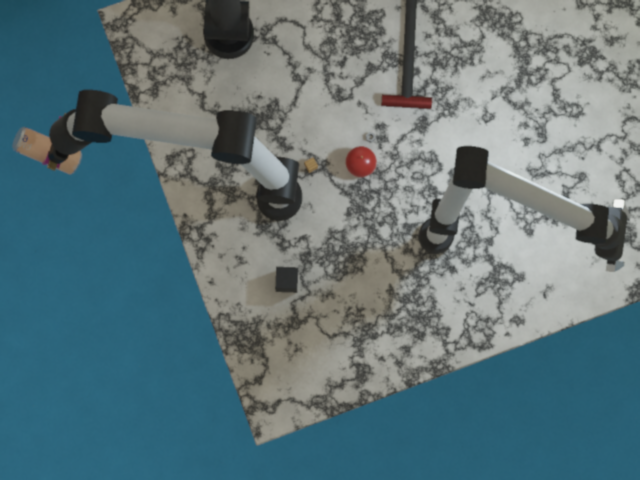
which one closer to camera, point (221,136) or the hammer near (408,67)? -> point (221,136)
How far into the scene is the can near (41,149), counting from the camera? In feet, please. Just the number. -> 9.6
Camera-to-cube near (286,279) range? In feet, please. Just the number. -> 10.0
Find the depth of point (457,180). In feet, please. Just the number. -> 8.2
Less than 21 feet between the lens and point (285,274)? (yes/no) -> yes
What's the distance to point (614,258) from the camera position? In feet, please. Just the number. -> 9.2
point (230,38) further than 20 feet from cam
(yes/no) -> no
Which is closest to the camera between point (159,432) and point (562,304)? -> point (562,304)
